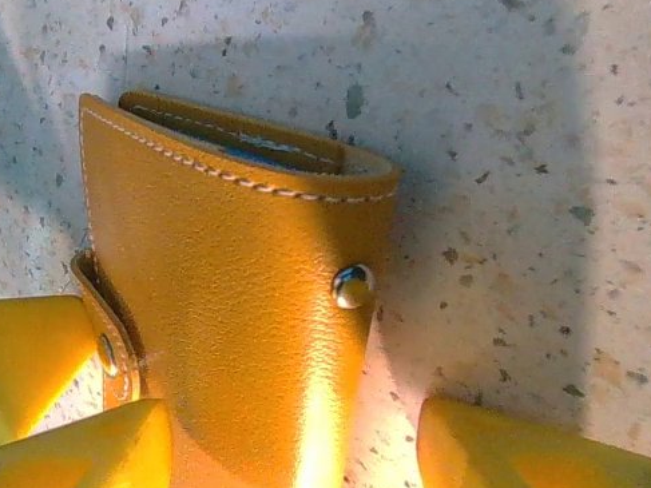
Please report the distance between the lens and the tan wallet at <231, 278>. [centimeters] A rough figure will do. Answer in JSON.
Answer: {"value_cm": 8}
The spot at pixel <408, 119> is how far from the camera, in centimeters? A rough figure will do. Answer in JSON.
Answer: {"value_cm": 8}
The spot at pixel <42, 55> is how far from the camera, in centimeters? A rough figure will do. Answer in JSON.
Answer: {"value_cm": 13}
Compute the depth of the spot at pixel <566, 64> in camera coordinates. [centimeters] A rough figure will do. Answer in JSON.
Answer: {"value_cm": 7}
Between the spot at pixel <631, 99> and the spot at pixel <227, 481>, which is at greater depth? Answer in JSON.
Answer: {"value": "spot at pixel <227, 481>"}
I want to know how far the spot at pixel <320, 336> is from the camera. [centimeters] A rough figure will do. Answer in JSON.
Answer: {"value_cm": 8}
